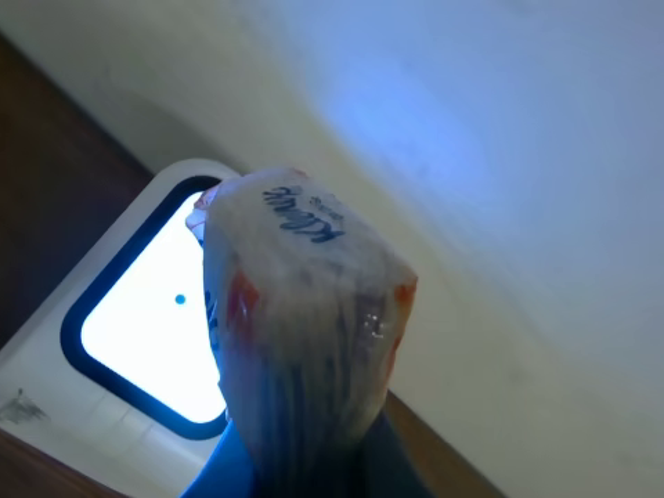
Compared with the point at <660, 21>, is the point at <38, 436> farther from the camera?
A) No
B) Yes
B)
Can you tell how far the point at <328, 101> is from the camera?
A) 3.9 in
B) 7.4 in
B)
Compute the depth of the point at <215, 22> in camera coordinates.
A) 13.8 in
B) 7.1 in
B)
